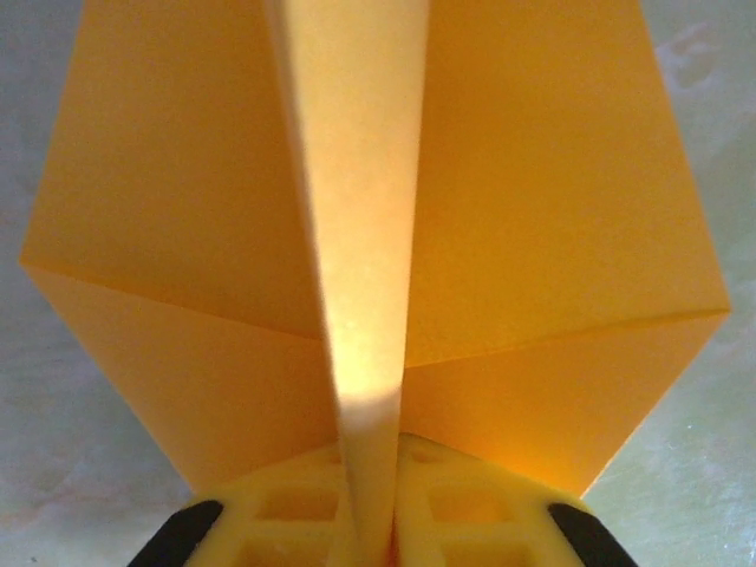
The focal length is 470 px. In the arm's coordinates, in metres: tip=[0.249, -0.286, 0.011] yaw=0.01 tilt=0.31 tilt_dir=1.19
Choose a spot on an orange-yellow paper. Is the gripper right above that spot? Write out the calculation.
Orange-yellow paper: pixel (532, 236)
Going straight down, the gripper lands at: (383, 428)
Gap right in the image ≈ 0.023 m
Gap up in the image ≈ 0.041 m
Image right, in the arm's axes = (cos(yaw), sin(yaw)) = (cos(0.01), sin(0.01)) = (1.000, 0.010)
Image up, in the arm's axes = (-sin(yaw), cos(yaw)) = (-0.010, 1.000)
Move = gap right × image right + gap up × image up = 0.023 × (1.000, 0.010) + 0.041 × (-0.010, 1.000) = (0.023, 0.041) m
Goal = tip + move = (0.249, -0.286) + (0.023, 0.041) = (0.272, -0.245) m
Distance to move = √(0.023² + 0.041²) = 0.047 m
Lined up (within 0.02 m)? 0.047 ≥ 0.02, so no
